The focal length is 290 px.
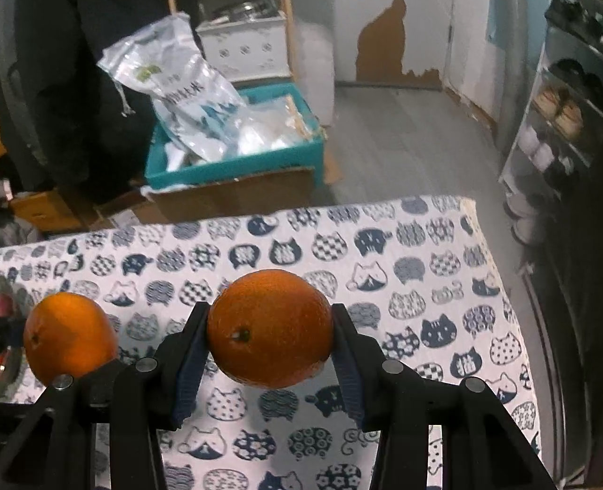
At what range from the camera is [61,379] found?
5.6 centimetres

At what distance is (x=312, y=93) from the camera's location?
1.047 metres

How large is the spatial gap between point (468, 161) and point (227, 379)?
1214 mm

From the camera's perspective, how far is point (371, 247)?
0.346 meters

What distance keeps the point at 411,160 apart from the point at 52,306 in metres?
1.157

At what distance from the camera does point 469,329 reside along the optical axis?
0.270 meters

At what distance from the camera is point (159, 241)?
0.355 metres

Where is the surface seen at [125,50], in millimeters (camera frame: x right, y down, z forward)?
(-325, -375, 386)

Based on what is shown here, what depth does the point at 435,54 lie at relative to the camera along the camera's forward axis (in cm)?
130.0

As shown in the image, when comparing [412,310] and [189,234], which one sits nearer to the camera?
[412,310]

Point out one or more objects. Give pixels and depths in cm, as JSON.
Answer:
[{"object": "smaller orange", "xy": [270, 327], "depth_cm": 9.0}]

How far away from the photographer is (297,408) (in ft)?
0.838

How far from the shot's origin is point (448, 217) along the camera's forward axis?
1.167 ft

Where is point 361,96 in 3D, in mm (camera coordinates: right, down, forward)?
(334, -780, 1383)

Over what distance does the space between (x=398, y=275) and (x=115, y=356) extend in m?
0.302

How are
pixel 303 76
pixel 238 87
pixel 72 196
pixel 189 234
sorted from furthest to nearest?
1. pixel 303 76
2. pixel 72 196
3. pixel 238 87
4. pixel 189 234

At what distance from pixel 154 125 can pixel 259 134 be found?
0.894ft

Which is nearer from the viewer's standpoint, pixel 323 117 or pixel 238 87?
pixel 238 87
